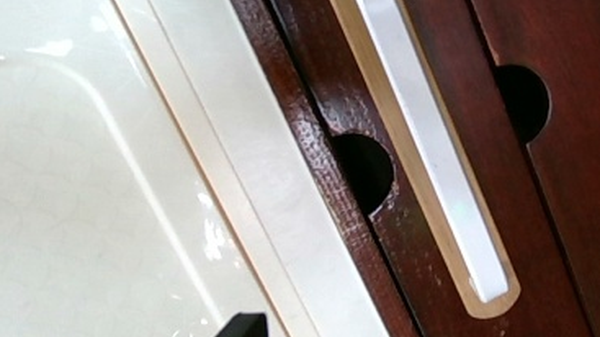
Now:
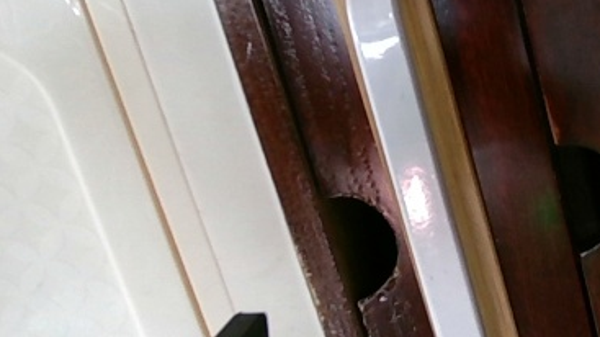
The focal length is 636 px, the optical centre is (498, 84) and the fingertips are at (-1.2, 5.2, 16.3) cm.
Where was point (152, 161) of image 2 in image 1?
[189, 130]
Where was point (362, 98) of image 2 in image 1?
[353, 54]
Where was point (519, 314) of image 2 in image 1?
[489, 201]
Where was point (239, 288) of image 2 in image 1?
[272, 221]
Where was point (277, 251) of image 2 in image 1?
[299, 185]
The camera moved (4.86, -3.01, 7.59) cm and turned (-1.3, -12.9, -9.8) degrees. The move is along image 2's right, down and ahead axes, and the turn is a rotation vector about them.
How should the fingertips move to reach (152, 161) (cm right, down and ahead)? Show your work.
In image 1: (189, 130)
Lens distortion: small
With the camera's turn undone = (189, 130) rotated by (1.3, 12.9, 9.8) degrees = (349, 75)
Disparity in x = 349 - 152 = 197 px
Pixels from centre = 349 - 498 = -149 px
Depth = (focal length · move right - pixels from centre · move ahead) / disparity = (636 · 4.86 - (-149) · 7.59) / 197 = (3090.96 - (-1130.91)) / 197 = 4221.87 / 197 = 21.4 cm
Right of the camera = (x - centre x) · depth / focal length = (152 - 498) · 21.4 / 636 = -11.6 cm
Down from the camera = (y - centre y) · depth / focal length = (161 - 84) · 21.4 / 636 = 2.6 cm
From the fingertips = (right, down, depth) - fingertips = (-11.6, 2.6, 21.4) - (-1.2, 5.2, 16.3) = (-10.4, -2.6, 5.1) cm
Between the fingers? no
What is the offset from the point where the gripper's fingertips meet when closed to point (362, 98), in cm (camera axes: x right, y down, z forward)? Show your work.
In image 1: (353, 54)
Lens distortion: small
With the camera's turn undone = (353, 54) rotated by (1.3, 12.9, 9.8) degrees = (506, 29)
Disparity in x = 506 - 362 = 144 px
Pixels from centre = 506 - 498 = 8 px
Depth = (focal length · move right - pixels from centre · move ahead) / disparity = (636 · 4.86 - 8 · 7.59) / 144 = (3090.96 - 60.72) / 144 = 3030.24 / 144 = 21.0 cm
Right of the camera = (x - centre x) · depth / focal length = (362 - 498) · 21.0 / 636 = -4.5 cm
Down from the camera = (y - centre y) · depth / focal length = (98 - 84) · 21.0 / 636 = 0.5 cm
From the fingertips = (right, down, depth) - fingertips = (-4.5, 0.5, 21.0) - (-1.2, 5.2, 16.3) = (-3.3, -4.7, 4.7) cm
Between the fingers? no
